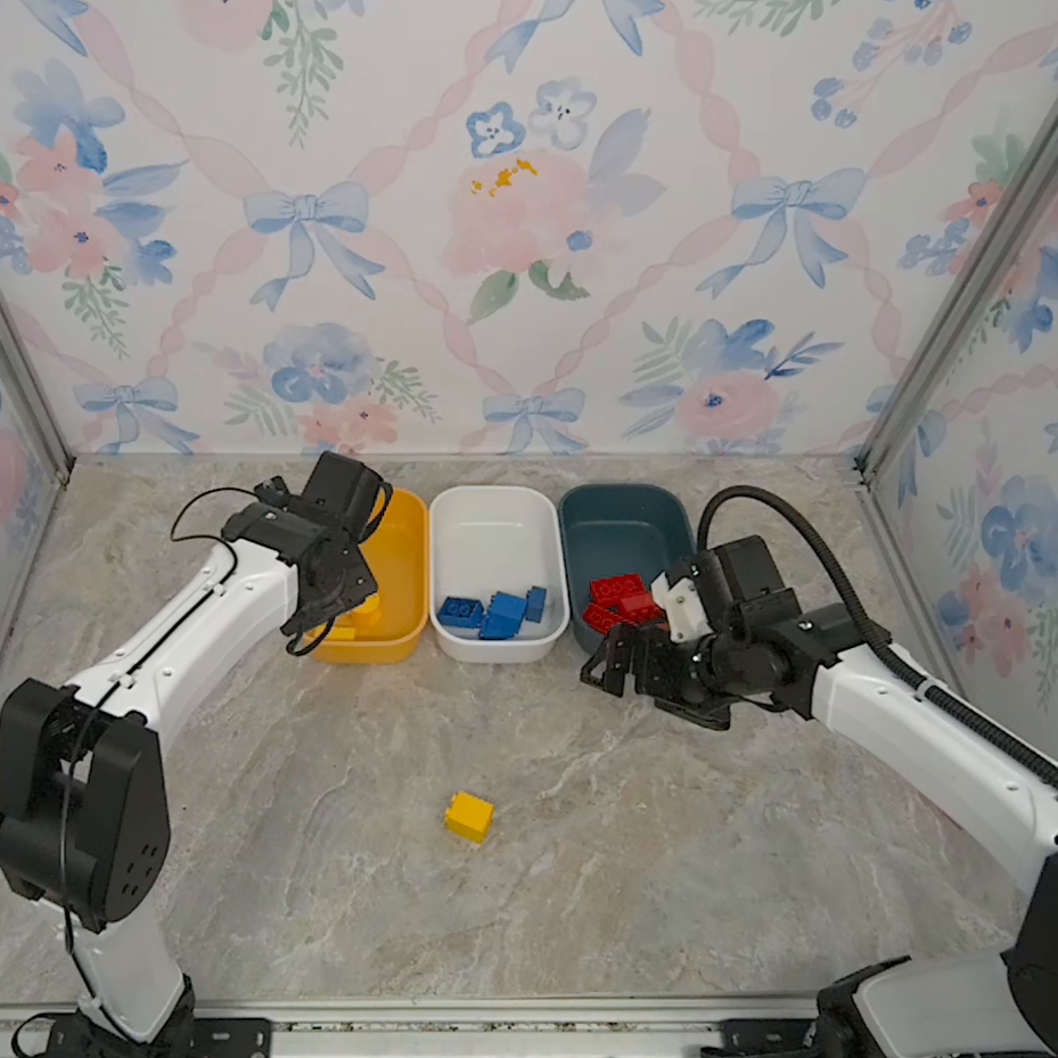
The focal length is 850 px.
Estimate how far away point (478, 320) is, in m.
1.095
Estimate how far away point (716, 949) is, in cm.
82.1
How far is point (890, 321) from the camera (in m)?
1.086
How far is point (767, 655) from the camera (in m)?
0.618
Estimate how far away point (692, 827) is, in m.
0.893
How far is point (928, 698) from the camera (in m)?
0.541
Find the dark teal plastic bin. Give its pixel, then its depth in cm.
(609, 530), 114.6 cm
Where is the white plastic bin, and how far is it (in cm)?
(486, 539), 113.1 cm
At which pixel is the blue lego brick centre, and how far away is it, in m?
(503, 620), 1.029 m
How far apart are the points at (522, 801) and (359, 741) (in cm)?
19.0
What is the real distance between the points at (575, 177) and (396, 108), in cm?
21.1
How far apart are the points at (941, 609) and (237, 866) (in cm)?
94.5
